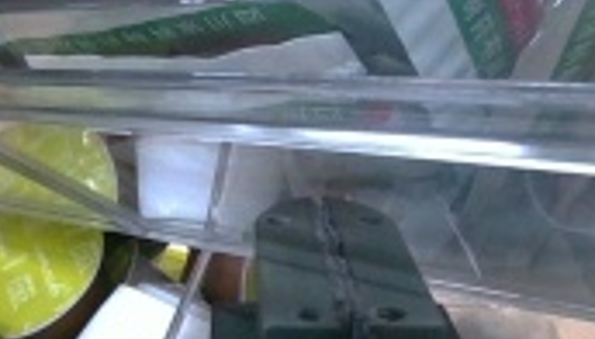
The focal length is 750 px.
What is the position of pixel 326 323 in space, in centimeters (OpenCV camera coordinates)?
(0.3, 1.7, 8.0)

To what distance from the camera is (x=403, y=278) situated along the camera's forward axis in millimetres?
91

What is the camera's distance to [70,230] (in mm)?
231

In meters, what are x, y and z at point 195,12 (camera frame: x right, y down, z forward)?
(-0.012, -0.018, 0.087)

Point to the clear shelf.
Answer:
(389,133)

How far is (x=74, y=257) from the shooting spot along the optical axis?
222 millimetres

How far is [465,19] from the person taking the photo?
10.8cm

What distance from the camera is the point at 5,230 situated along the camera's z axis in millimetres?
237

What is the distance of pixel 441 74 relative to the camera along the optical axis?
4.27 inches

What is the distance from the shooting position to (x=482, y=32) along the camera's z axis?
0.11 metres

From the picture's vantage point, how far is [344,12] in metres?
0.08
